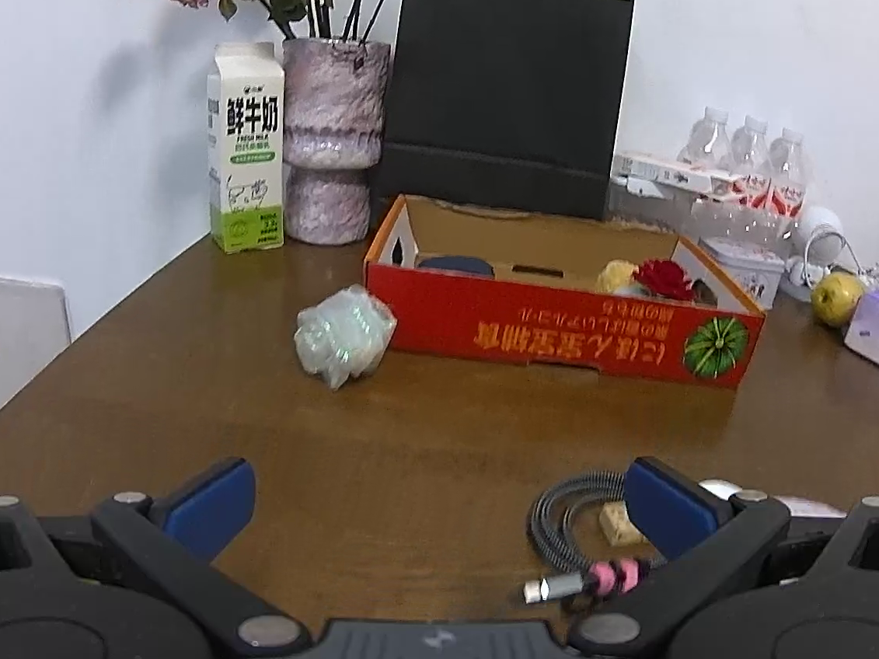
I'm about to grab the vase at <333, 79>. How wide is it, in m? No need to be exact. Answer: Just about 0.11 meters.
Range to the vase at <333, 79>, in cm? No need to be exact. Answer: It's 57 centimeters away.
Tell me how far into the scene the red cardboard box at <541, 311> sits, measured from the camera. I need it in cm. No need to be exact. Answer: 43 centimeters, roughly.
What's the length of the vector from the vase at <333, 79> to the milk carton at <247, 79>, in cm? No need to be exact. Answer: Just about 9 centimeters.
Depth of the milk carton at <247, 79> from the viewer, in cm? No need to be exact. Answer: 55 centimeters or so.
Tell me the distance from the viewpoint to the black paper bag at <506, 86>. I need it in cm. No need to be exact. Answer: 58 centimeters or so.
